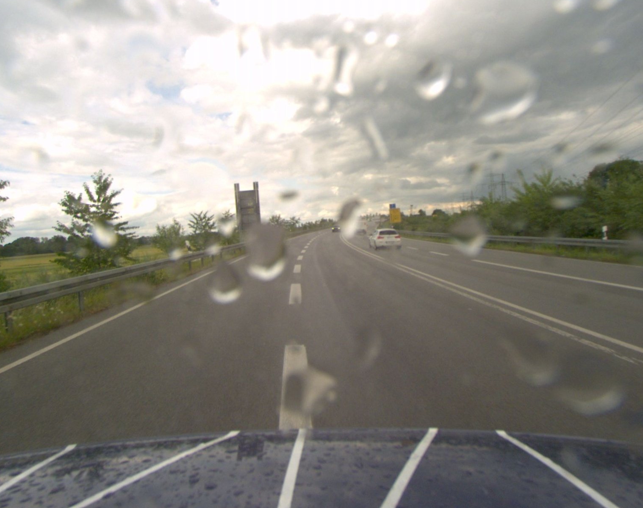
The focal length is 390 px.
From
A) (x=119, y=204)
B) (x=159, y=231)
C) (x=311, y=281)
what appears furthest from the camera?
(x=159, y=231)

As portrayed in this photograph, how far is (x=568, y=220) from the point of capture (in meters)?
23.9

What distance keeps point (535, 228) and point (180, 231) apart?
83.7ft

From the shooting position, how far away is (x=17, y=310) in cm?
605

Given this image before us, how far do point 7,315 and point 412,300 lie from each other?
7.53m

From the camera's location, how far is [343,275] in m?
13.6

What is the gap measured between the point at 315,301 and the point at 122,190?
52.5ft

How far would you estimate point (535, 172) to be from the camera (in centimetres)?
3152

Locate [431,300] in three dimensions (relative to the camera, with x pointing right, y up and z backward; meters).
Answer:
(2.43, -1.02, -8.84)

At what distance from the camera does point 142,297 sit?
990 cm

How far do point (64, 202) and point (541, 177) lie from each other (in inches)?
1284

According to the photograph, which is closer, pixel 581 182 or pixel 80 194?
pixel 80 194

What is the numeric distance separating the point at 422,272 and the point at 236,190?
1351 inches

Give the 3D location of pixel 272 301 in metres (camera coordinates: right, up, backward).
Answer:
(-1.16, -1.10, -9.03)

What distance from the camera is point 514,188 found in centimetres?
2919

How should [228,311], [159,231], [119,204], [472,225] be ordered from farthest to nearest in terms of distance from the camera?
[472,225], [159,231], [119,204], [228,311]

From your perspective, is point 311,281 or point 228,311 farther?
point 311,281

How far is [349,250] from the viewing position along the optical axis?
2728 centimetres

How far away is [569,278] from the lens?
11614 millimetres

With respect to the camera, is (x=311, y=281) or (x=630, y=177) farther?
(x=630, y=177)

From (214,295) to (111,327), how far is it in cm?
336

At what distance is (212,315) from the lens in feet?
25.4

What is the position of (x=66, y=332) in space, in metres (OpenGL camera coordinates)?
(-4.50, -1.37, -6.64)
